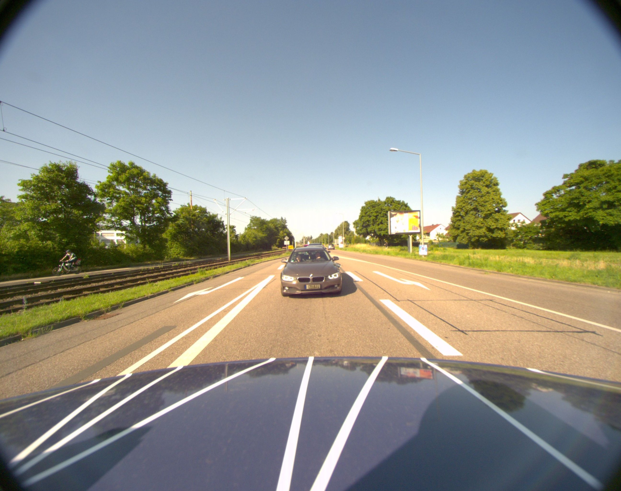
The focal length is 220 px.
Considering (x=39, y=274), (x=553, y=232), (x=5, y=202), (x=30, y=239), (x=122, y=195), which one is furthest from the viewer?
(x=5, y=202)

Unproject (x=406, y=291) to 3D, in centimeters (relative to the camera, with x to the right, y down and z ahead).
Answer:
(318, 147, 732)

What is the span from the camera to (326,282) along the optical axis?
6185 millimetres

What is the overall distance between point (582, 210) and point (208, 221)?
51.2 m

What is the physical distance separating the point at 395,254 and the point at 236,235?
130 ft

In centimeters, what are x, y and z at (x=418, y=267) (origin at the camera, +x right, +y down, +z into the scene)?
(720, 134, 1467)

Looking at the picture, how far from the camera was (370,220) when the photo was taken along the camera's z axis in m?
61.6

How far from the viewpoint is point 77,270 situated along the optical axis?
16639 millimetres

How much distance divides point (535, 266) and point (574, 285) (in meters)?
5.35

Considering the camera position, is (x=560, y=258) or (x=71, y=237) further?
(x=71, y=237)

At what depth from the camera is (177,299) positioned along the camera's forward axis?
296 inches

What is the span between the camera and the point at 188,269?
60.8 feet

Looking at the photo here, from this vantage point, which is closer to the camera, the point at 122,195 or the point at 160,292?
the point at 160,292

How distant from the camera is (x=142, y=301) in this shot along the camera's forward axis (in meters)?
7.13

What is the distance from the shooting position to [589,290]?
7079 millimetres

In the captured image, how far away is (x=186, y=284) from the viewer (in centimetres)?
977

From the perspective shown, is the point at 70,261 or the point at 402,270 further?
the point at 70,261

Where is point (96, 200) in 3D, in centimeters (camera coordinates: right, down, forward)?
(-2023, -450, 2049)

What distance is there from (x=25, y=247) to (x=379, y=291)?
24639 mm

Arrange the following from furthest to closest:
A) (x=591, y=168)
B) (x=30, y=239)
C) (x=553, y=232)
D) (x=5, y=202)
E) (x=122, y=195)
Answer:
(x=5, y=202) → (x=553, y=232) → (x=591, y=168) → (x=122, y=195) → (x=30, y=239)

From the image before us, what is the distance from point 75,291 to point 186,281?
15.4ft

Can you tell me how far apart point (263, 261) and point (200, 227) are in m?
17.9

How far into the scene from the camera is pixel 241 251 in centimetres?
5526
